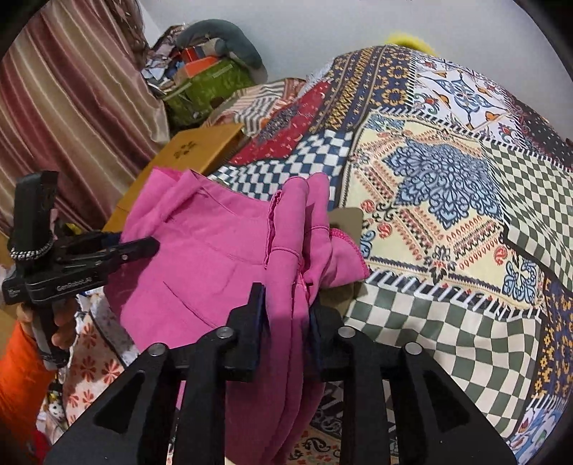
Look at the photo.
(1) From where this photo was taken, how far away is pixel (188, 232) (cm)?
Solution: 18.9 cm.
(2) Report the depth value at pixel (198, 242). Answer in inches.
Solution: 7.1 in.
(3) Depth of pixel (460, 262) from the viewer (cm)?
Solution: 12.1 cm.
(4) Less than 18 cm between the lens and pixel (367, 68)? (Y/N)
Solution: N.
